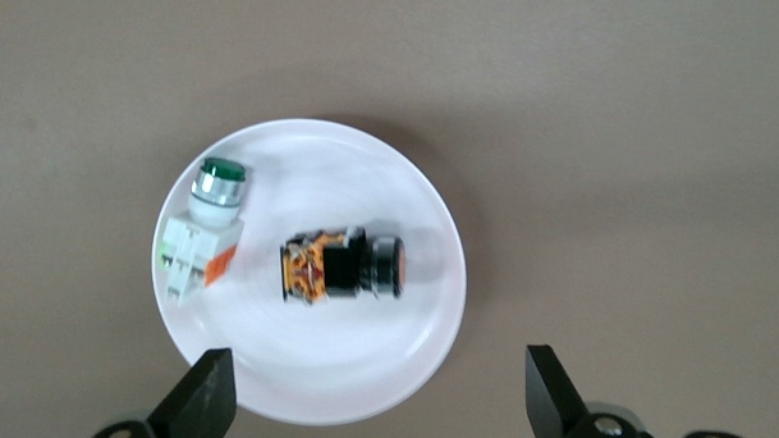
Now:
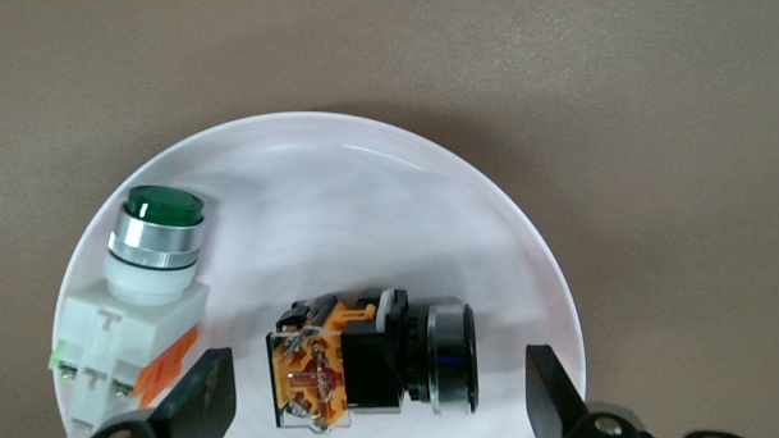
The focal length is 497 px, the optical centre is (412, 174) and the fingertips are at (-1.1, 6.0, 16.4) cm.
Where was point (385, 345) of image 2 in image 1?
[348, 255]
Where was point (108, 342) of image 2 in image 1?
[191, 245]
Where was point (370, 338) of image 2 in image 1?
[339, 251]
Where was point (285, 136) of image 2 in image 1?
[296, 132]
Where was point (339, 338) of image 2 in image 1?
[322, 250]
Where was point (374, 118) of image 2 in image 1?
[349, 125]
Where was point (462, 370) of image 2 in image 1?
[390, 272]
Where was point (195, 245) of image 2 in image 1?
[240, 194]
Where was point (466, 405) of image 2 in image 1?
[392, 294]
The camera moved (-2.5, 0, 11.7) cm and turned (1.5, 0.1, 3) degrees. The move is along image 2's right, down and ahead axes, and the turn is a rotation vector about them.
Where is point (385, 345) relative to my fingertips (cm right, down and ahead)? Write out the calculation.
In image 1: (348, 255)
Lens distortion: small
With the camera's turn undone = (348, 255) rotated by (-1.5, -0.1, -3) degrees = (352, 272)
Disparity in y = 272 - 345 = -73 px
Pixels from centre = 272 - 174 = 98 px
Depth = (focal length * move down - pixels from centre * move ahead) / disparity = (497 * 0 - 98 * 11.7) / (-73) = (0 - 1146.6) / (-73) = -1146.6 / (-73) = 15.7 cm
Right of the camera = (x - centre x) * depth / focal length = (385 - 412) * 15.7 / 497 = -0.9 cm
Down from the camera = (y - centre y) * depth / focal length = (345 - 174) * 15.7 / 497 = 5.4 cm
Offset = (right, down, depth) - fingertips = (-0.9, 5.4, 15.7) - (-1.1, 6.0, 16.4) = (0.2, -0.6, -0.7) cm
Between the fingers? yes
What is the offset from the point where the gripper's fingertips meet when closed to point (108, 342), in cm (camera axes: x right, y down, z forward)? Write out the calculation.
In image 1: (191, 245)
Lens distortion: small
With the camera's turn undone = (191, 245) rotated by (-1.5, -0.1, -3) degrees = (193, 270)
Disparity in x = 193 - 108 = 85 px
Pixels from centre = 193 - 412 = -219 px
Depth = (focal length * move right - pixels from centre * move ahead) / disparity = (497 * (-2.5) - (-219) * 11.7) / 85 = (-1242.5 - (-2562.3)) / 85 = 1319.8 / 85 = 15.5 cm
Right of the camera = (x - centre x) * depth / focal length = (108 - 412) * 15.5 / 497 = -9.5 cm
Down from the camera = (y - centre y) * depth / focal length = (342 - 174) * 15.5 / 497 = 5.2 cm
Offset = (right, down, depth) - fingertips = (-9.5, 5.2, 15.5) - (-1.1, 6.0, 16.4) = (-8.4, -0.8, -0.9) cm
Between the fingers? no
